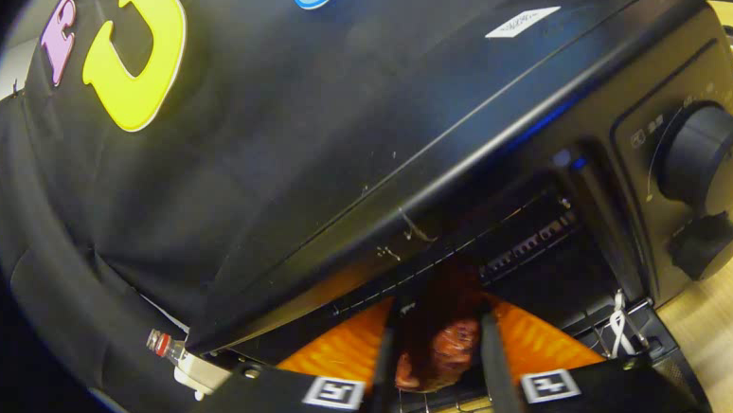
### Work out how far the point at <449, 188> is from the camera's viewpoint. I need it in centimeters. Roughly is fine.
7 cm

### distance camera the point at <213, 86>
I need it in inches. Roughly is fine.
15 in

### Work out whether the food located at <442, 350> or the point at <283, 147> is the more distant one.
the point at <283, 147>

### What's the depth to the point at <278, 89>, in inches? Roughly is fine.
15 in

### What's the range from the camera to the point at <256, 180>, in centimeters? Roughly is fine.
48 cm

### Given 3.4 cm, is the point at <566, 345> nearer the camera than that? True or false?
false

